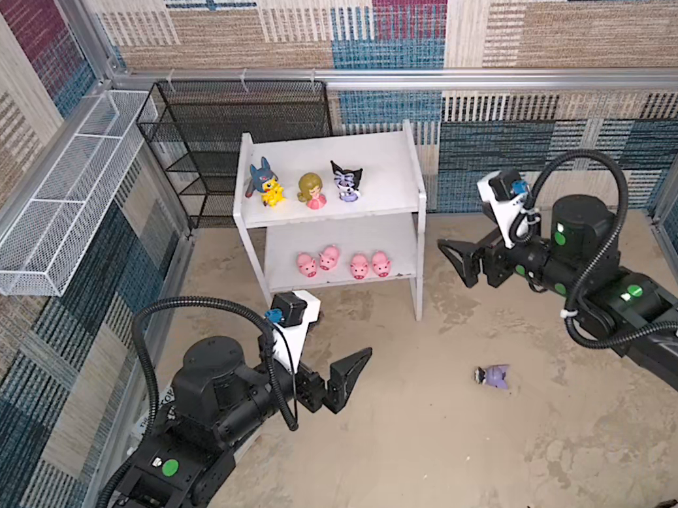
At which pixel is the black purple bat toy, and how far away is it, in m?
(347, 180), 0.749 m
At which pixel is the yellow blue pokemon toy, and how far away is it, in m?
(264, 181), 0.749 m
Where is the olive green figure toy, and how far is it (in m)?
(309, 183), 0.753 m
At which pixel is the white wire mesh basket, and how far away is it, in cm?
(39, 252), 71.7 cm
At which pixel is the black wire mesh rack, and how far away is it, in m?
(197, 128), 1.064 m
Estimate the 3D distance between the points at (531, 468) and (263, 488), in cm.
45.9
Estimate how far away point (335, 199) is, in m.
0.79
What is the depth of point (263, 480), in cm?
84.5
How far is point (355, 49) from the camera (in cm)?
94.4
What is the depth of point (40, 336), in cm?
77.7
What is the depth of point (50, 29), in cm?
81.4
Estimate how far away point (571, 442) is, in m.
0.88
